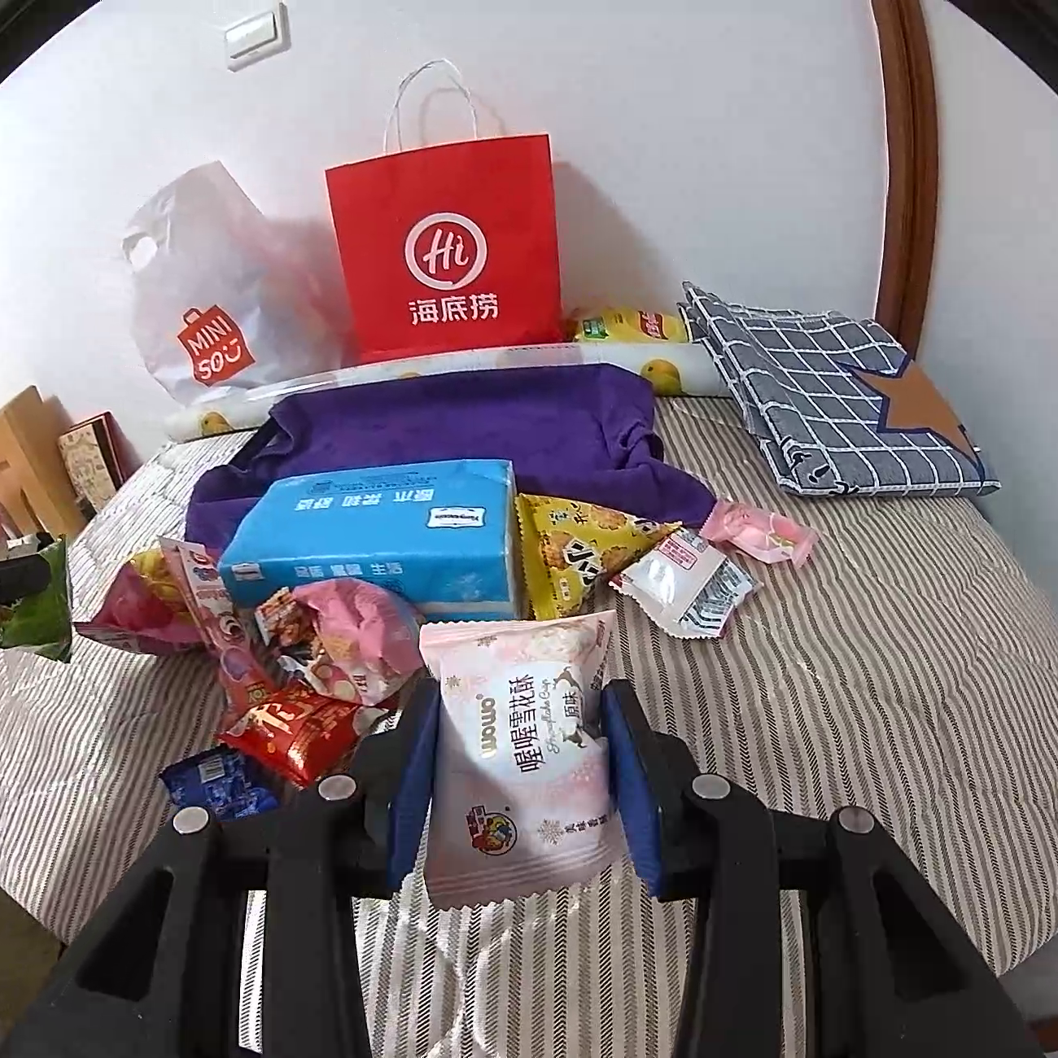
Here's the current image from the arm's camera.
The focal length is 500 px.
Q: With the white packet seen at <685, 585> as reference, select right or left: where is the red paper bag seen at <446, 237> in the image?
A. left
B. right
A: A
Q: For a robot that picked up the blue tissue pack seen at <423, 531>, which way would it carry it to reach the white packet seen at <685, 585>, left or right in the frame?
A. left
B. right
A: B
Q: Benchmarked against the white plastic bag seen at <225, 313>, is the blue tissue pack seen at <423, 531> farther or closer from the viewer's standpoint?
A. closer
B. farther
A: A
Q: Looking through the camera, how would the white packet seen at <685, 585> have to move, left/right, up/down and forward/back, to end up at the white plastic bag seen at <225, 313>?
A. 0.41 meters to the left, 0.29 meters up and 0.18 meters forward
B. 0.41 meters to the right, 0.29 meters up and 0.18 meters forward
C. 0.41 meters to the right, 0.29 meters down and 0.18 meters forward
D. 0.41 meters to the left, 0.29 meters down and 0.18 meters forward
A: A
Q: relative to the camera, is the red paper bag seen at <446, 237> farther or closer than the white packet seen at <685, 585>?
A. closer
B. farther
A: B
